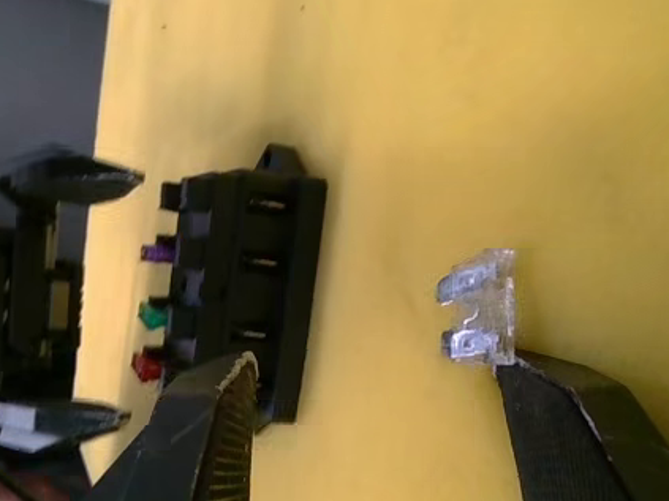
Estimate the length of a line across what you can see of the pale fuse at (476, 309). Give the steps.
True span ≈ 1.8 cm
Edge pixels: (475, 258), (478, 364)
Span in the image = √((478 − 475)² + (364 − 258)²) = 106 px
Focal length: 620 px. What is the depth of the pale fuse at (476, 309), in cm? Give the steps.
Depth = focal length × true span / span in the image = 620 × 1.8 / 106 = 10.5 cm
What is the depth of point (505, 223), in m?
0.10
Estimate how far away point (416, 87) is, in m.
0.13
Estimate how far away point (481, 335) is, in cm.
9.8
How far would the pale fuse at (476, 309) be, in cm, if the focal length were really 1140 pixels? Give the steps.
Depth = focal length × true span / span in the image = 1140 × 1.8 / 106 = 19.4 cm
